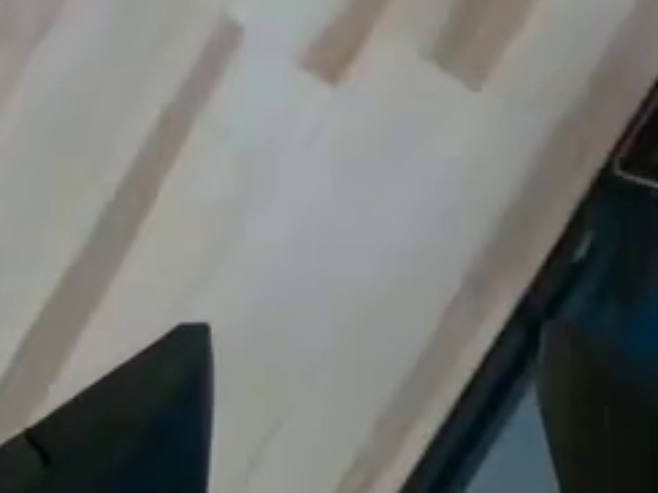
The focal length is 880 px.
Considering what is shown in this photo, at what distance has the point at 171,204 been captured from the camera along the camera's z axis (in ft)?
0.951

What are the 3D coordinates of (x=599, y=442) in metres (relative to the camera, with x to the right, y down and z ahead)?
(0.027, 0.020, 0.091)

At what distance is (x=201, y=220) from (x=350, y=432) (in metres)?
0.095

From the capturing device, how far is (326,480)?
322 millimetres

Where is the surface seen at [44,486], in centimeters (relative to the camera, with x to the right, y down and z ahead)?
(-2.1, 1.8, 6.5)

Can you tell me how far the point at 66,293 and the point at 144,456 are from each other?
0.740ft

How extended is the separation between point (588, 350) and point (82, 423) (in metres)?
0.053

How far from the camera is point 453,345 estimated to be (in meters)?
0.325

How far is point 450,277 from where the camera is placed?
320 mm

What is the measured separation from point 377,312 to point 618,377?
227mm

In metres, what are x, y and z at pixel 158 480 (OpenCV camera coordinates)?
(-0.015, 0.021, 0.078)

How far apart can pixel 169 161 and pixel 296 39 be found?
0.059m

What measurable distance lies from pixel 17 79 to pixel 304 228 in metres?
0.106

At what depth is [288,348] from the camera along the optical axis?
309 millimetres

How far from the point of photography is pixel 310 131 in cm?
29.7

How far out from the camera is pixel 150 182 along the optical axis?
28.7cm

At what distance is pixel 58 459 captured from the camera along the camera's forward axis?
70mm

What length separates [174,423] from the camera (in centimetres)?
8.3
